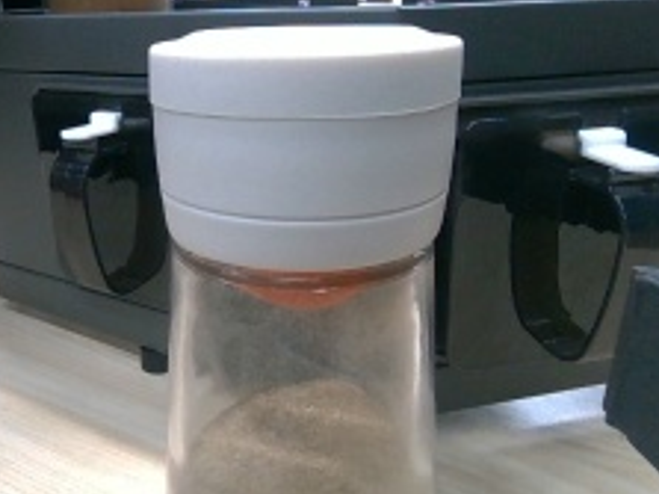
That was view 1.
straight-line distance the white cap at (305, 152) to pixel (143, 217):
5 in.
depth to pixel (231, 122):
4 in.
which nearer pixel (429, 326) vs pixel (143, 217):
Pixel (429, 326).
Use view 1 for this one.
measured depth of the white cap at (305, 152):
4 in.
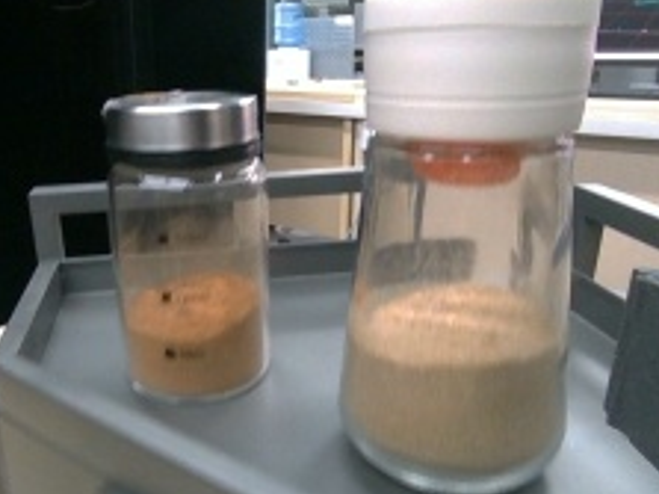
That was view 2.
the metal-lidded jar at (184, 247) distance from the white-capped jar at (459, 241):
3 in.
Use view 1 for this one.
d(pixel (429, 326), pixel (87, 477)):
5 in.
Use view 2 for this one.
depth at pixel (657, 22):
72 in.
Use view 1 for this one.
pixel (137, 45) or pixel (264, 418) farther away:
Pixel (137, 45).
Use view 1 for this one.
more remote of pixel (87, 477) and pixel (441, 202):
Pixel (87, 477).
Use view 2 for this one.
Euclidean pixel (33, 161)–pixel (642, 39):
64 in.
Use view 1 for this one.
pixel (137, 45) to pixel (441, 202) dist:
5 in.
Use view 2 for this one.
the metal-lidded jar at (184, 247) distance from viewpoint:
8 in.
